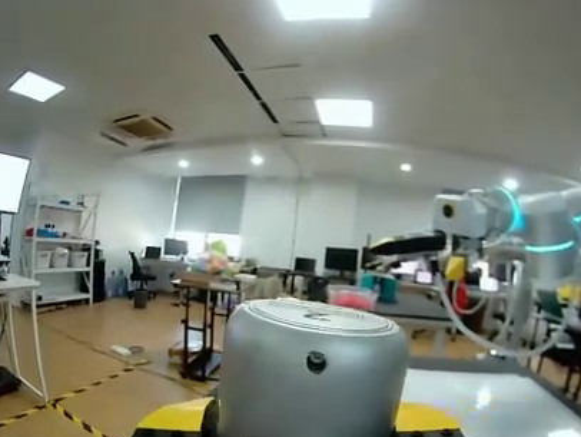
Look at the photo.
pixel <368, 224> rearward offset from the probe seen at <311, 406> (m) = 4.83
pixel <52, 217> rearward offset from pixel <538, 126> (m) = 1.12
pixel <135, 165> rearward offset from pixel <470, 176> (m) = 0.69
pixel <369, 208> rearward offset from pixel <202, 92> (m) = 1.94
